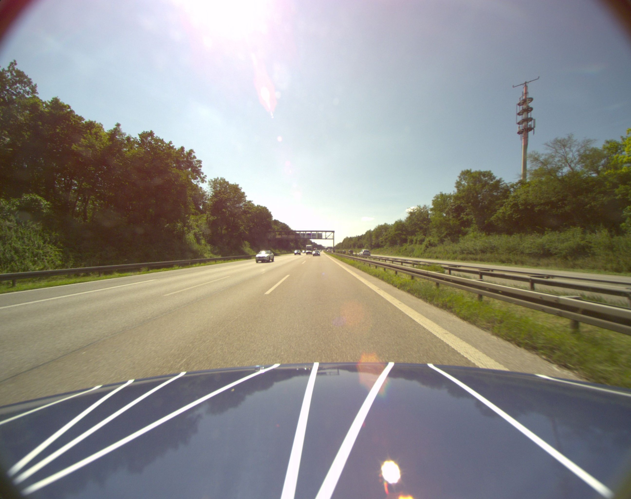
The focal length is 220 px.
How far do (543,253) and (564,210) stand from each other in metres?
6.35

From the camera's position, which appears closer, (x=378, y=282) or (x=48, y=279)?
(x=378, y=282)

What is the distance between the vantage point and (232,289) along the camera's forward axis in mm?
9716

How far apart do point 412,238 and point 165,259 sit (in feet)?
226

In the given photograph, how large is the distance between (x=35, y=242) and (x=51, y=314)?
14630 millimetres

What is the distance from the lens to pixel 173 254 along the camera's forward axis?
26724 millimetres

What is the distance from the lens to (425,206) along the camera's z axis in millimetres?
74613

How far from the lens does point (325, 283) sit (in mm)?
10975

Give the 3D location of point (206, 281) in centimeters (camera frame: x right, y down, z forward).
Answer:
(-630, 167, 1266)

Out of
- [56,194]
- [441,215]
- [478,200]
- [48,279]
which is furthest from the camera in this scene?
[441,215]

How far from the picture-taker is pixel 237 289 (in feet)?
32.4

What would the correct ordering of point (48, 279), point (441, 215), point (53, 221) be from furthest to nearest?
point (441, 215) → point (53, 221) → point (48, 279)

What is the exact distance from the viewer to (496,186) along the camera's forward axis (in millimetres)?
41492

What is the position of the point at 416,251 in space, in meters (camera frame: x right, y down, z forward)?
(26.72, -0.06, 59.38)

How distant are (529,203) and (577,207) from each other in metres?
5.41

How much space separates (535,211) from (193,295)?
42557mm

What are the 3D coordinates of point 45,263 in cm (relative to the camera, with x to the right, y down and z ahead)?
(-1790, 80, 1465)

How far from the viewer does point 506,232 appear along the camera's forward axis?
34.9 metres

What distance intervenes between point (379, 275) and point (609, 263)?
23901 mm

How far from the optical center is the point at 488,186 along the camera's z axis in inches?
1581

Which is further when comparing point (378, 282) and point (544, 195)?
point (544, 195)

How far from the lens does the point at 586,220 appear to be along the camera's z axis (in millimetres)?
25560

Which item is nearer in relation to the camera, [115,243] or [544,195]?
[115,243]
